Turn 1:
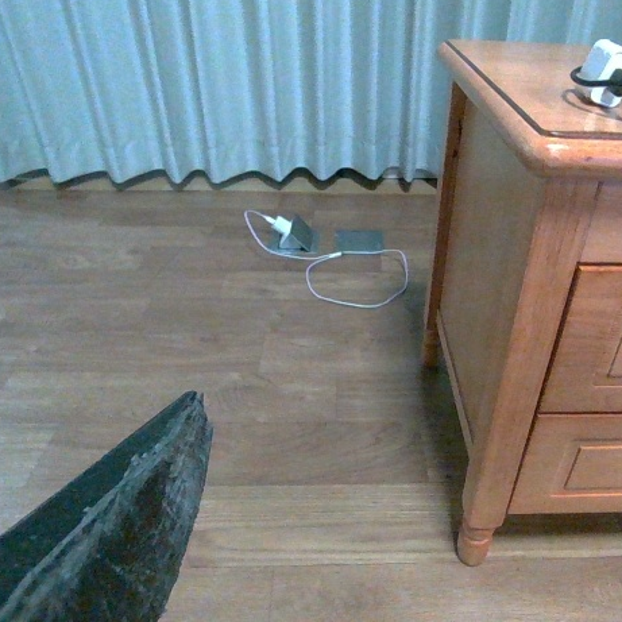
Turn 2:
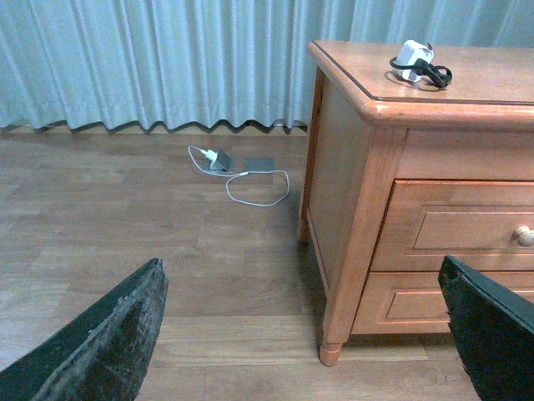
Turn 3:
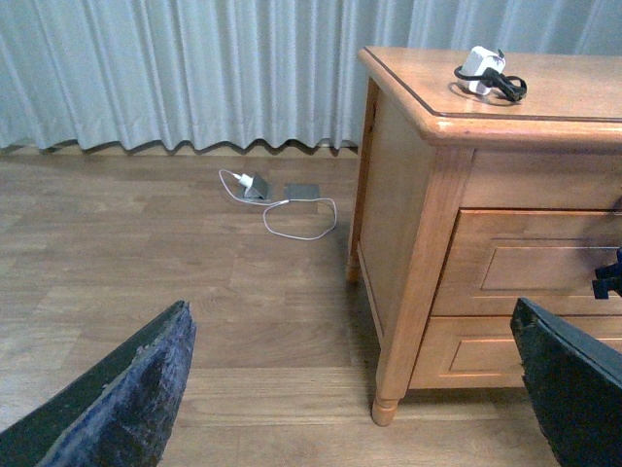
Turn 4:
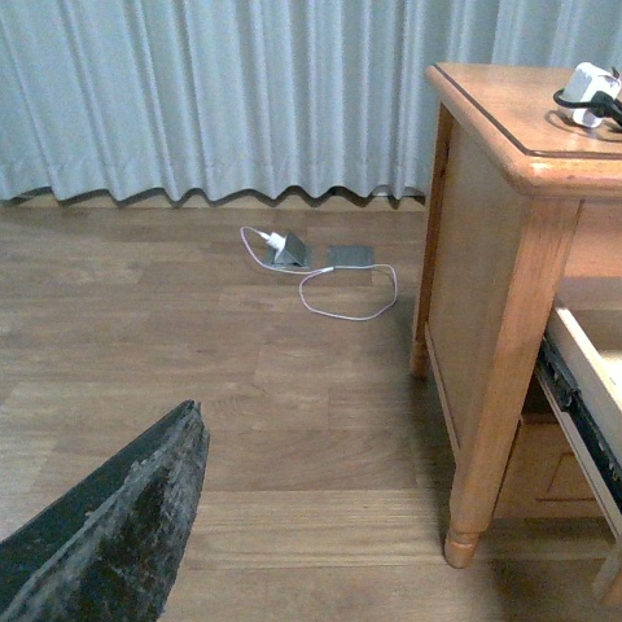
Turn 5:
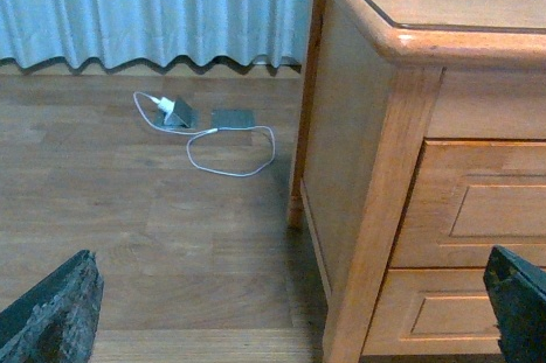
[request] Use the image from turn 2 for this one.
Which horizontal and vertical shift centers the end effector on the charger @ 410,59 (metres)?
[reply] right by 0.16, up by 0.02
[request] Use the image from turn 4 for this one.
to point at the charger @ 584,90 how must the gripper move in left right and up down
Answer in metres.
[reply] right by 0.16, up by 0.03
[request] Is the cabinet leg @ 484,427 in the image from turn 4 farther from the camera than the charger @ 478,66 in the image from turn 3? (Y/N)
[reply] Y.
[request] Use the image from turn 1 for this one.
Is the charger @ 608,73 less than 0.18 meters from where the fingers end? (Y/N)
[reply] N.
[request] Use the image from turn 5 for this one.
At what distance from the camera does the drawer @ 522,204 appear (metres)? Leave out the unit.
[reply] 0.43
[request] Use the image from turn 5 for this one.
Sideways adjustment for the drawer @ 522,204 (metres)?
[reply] right by 0.25
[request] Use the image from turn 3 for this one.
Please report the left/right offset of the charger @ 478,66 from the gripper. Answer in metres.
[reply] right by 0.16
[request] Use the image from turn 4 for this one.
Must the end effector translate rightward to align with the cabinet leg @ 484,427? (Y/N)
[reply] Y.
